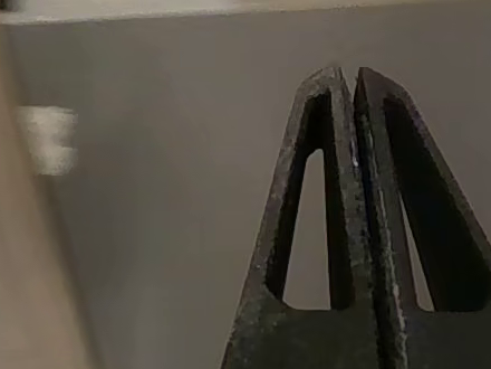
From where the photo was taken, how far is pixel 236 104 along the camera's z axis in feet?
2.455

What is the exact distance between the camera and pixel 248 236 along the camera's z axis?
0.905m

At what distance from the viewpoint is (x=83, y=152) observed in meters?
0.766

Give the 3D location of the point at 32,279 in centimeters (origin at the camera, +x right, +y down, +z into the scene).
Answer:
(-30.1, 13.2, 106.0)

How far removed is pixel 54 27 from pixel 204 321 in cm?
52.9

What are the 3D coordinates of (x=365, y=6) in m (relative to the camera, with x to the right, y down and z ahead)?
(0.116, -0.172, 0.676)

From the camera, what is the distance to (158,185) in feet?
2.694

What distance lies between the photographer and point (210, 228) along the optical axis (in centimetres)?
89.0

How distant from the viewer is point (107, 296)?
0.962 meters

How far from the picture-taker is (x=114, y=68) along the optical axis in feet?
2.259

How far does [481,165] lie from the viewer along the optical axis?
2.901 feet

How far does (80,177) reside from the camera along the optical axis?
79.5 centimetres

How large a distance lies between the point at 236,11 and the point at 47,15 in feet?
0.556

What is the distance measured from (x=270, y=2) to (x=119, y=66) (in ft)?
0.516

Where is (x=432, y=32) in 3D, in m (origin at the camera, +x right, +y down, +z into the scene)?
(0.191, -0.155, 0.714)
